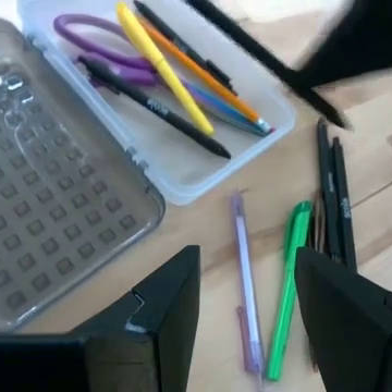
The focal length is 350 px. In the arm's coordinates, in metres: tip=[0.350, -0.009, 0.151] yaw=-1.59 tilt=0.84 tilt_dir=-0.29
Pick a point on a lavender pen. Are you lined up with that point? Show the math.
Lavender pen: at (246, 271)
Spot straight below the gripper: (169, 320)
Offset right in the image ≈ 0.054 m
Offset up in the image ≈ 0.035 m
Image right, in the arm's axes = (cos(yaw), sin(yaw)) = (cos(-1.59), sin(-1.59)) = (-0.019, -1.000)
Image up, in the arm's axes = (-sin(yaw), cos(yaw)) = (1.000, -0.019)
Move = offset right × image right + offset up × image up = 0.054 × (-0.019, -1.000) + 0.035 × (1.000, -0.019) = (0.034, -0.055) m
Target = tip + move = (0.350, -0.009) + (0.034, -0.055) = (0.384, -0.064) m
Distance to move = √(0.034² + (-0.055)²) = 0.065 m
Lined up (within 0.02 m)? 0.065 ≥ 0.02, so no
